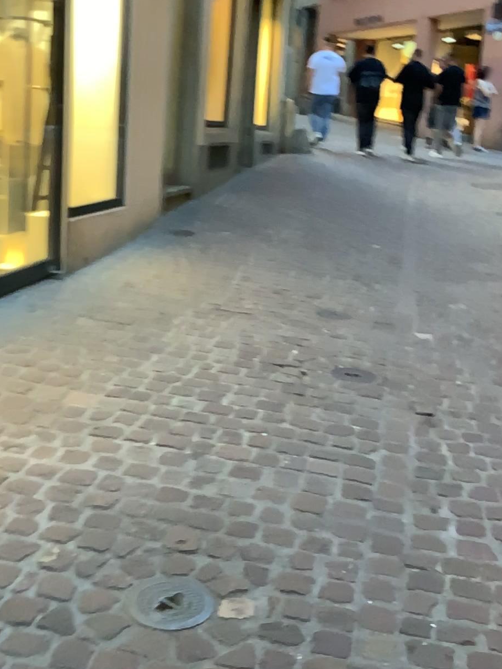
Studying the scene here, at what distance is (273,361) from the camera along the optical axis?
378 cm

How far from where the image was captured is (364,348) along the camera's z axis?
13.3 feet

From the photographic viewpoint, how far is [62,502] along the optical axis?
252 cm

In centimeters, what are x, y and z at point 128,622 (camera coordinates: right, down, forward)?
(-28, 64, 204)

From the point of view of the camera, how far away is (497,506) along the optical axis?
267cm

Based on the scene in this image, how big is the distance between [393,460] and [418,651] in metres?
0.98

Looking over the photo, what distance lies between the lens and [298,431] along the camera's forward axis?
123 inches

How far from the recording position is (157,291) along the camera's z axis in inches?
185

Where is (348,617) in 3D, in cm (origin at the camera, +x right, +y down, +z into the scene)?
(22, 65, 212)

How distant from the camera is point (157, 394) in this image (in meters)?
3.33

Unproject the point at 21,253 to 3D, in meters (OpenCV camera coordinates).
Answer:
(-1.21, -0.42, 4.62)

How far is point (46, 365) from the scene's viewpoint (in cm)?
349

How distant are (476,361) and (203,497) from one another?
182 centimetres

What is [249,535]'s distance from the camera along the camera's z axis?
7.99ft
